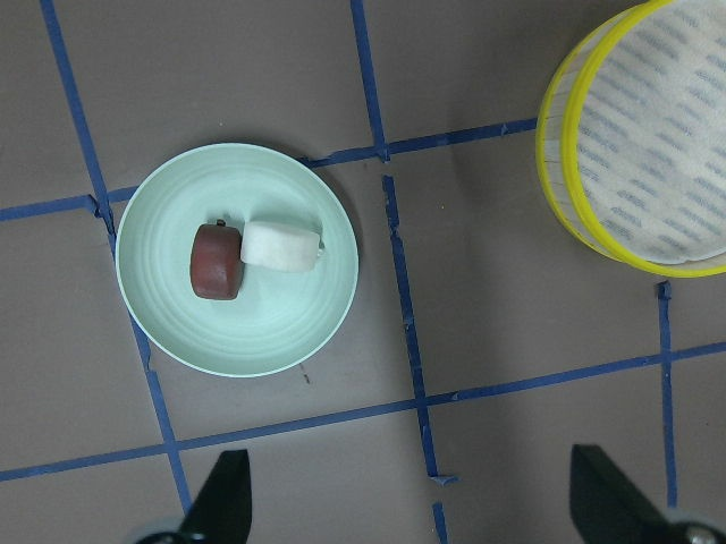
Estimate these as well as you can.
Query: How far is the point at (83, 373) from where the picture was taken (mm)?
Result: 480
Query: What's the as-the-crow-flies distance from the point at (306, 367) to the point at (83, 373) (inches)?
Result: 8
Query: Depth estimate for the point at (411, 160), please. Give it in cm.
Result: 45
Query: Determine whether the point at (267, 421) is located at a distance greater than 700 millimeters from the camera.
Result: No.
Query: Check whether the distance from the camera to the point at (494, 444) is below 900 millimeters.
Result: Yes.
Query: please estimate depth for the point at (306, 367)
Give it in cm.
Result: 49
